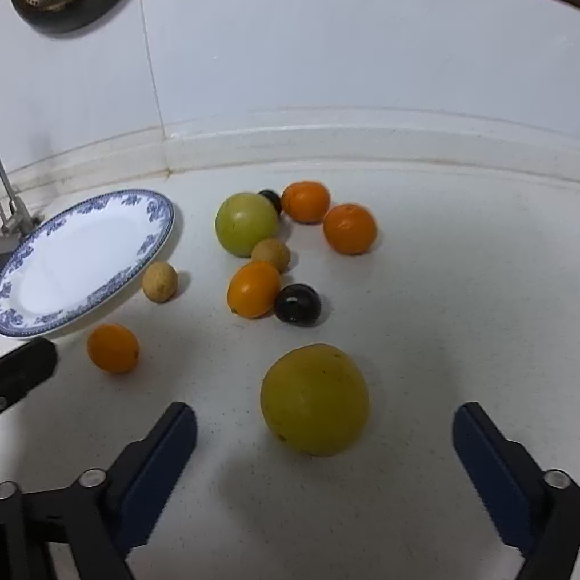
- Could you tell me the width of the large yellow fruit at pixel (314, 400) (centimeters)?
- roughly 4 cm
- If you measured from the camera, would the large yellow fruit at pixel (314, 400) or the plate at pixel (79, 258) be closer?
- the large yellow fruit
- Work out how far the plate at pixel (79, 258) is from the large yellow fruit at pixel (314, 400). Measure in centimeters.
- roughly 28 cm
